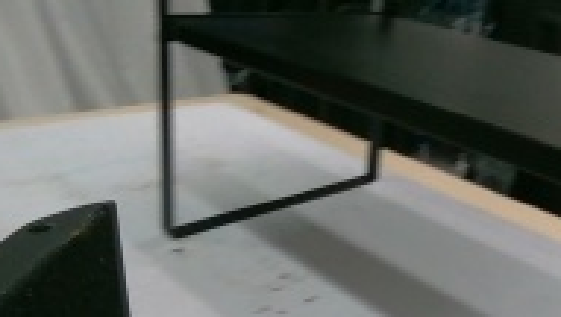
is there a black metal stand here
yes
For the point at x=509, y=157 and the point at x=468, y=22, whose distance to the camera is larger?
point at x=468, y=22
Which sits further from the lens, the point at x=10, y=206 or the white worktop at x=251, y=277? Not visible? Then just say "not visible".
point at x=10, y=206
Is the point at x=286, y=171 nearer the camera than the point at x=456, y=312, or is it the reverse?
point at x=456, y=312
